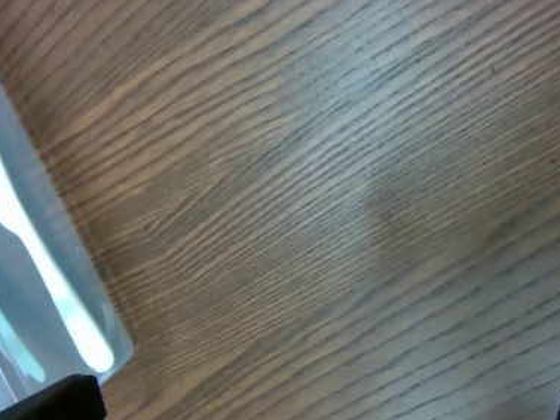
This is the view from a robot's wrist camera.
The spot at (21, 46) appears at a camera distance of 29.7 centimeters.
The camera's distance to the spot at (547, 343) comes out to 22.9 centimeters.
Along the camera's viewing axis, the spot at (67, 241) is 30.4 centimeters out.
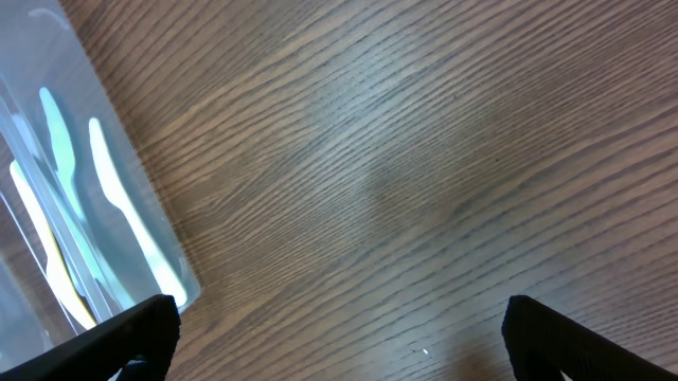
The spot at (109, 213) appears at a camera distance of 30.9 centimeters.
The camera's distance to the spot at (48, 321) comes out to 35.0 centimeters.
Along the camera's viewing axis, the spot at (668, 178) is 21.0 centimeters out.
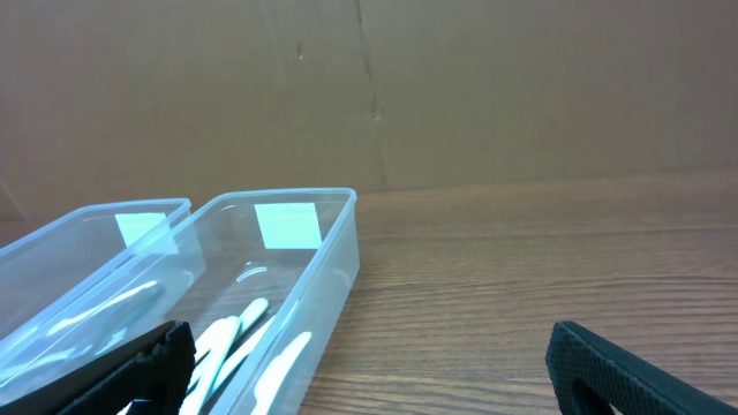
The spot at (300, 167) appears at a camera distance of 65.2 centimeters.
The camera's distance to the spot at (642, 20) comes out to 47.0 centimeters.
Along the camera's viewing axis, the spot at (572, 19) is 48.2 centimeters out.
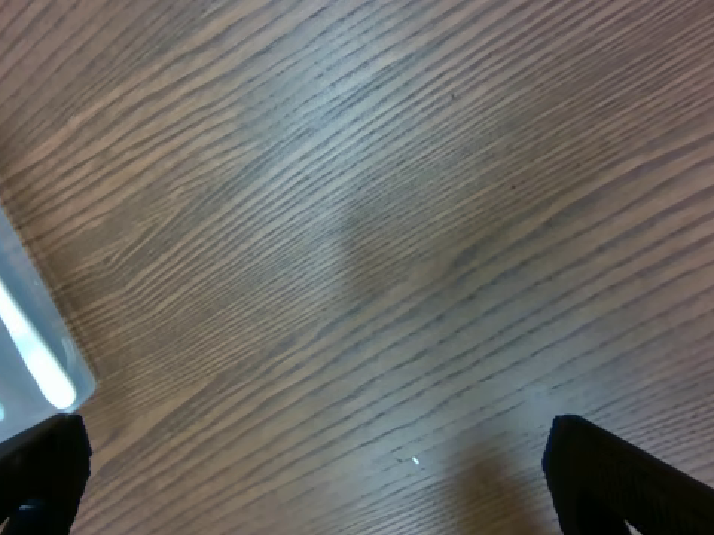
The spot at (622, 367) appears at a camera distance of 24.8 centimeters.
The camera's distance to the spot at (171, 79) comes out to 23.9 centimeters.
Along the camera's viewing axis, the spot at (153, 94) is 24.2 centimeters out.
